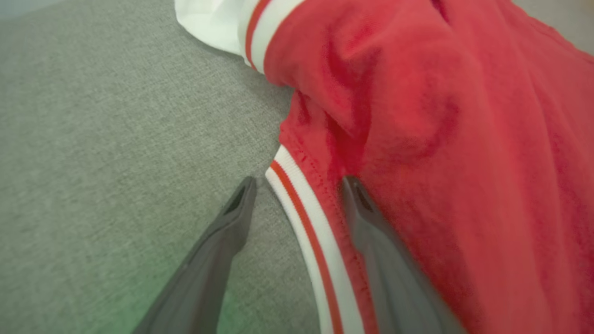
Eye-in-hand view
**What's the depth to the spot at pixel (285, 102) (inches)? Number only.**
4.6

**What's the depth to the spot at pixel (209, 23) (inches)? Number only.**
4.8

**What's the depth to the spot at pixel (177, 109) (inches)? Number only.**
4.1

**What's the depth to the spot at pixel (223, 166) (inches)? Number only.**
3.9

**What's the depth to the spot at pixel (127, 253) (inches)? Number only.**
3.2

